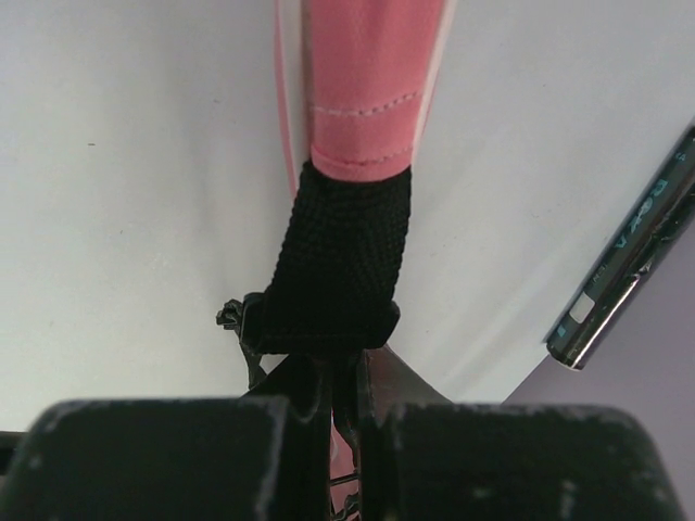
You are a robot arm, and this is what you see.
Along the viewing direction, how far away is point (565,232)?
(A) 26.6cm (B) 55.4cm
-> B
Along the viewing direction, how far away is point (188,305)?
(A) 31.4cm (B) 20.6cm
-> A
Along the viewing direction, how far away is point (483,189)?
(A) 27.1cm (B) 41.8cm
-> B
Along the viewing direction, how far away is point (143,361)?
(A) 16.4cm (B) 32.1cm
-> B
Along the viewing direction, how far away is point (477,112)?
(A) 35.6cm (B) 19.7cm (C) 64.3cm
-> A
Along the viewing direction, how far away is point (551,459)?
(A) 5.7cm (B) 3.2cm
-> B
